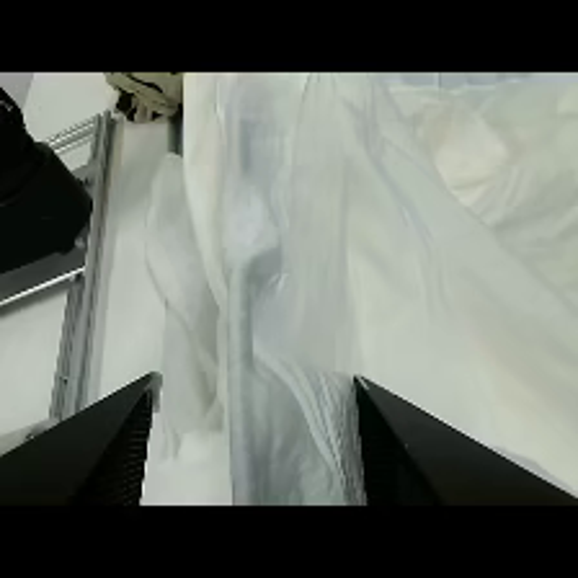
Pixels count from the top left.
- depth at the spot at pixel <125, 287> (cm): 56.5
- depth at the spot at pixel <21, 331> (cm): 58.6
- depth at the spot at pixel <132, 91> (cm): 72.8
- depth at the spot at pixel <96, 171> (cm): 70.0
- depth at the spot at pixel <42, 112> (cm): 92.5
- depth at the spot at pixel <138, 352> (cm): 50.6
